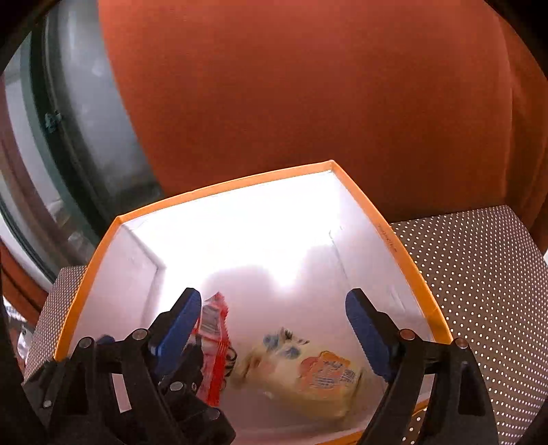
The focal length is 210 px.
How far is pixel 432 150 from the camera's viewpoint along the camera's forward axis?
181mm

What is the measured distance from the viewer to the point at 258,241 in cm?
25.9

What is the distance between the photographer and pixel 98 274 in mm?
168

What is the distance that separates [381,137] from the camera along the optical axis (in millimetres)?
179

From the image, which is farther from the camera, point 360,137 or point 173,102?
point 360,137

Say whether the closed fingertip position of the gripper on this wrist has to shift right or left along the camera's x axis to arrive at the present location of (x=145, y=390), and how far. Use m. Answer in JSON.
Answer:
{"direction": "left", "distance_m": 0.039}

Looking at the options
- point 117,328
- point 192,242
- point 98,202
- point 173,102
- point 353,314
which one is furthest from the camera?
point 98,202

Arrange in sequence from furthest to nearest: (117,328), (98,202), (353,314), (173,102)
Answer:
(98,202)
(117,328)
(173,102)
(353,314)

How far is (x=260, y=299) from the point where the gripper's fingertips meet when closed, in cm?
11.0

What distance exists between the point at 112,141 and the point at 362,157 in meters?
0.497

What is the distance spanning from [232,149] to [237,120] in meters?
0.031

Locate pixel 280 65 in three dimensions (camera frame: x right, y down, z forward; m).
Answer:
(0.006, -0.139, 0.134)

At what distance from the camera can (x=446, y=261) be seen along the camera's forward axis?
21.7cm

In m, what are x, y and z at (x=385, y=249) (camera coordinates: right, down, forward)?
(0.081, 0.011, 0.137)

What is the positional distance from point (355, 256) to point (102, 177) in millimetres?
583

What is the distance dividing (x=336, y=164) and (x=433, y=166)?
0.439ft

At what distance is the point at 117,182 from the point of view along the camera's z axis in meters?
0.418

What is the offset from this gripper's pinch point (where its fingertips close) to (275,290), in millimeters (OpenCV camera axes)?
(2, 28, 106)

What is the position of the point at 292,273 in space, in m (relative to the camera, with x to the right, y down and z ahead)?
(0.023, 0.047, 0.245)

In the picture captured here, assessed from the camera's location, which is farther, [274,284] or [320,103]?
[274,284]

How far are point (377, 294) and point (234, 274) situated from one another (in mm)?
171

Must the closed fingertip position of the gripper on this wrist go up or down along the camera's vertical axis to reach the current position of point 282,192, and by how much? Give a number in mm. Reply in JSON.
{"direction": "up", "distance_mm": 78}

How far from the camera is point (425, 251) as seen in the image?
0.778ft

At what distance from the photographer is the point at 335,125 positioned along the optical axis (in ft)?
0.571

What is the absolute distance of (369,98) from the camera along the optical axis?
0.151 meters

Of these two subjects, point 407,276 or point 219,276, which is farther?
point 219,276

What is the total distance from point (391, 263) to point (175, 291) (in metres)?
0.254
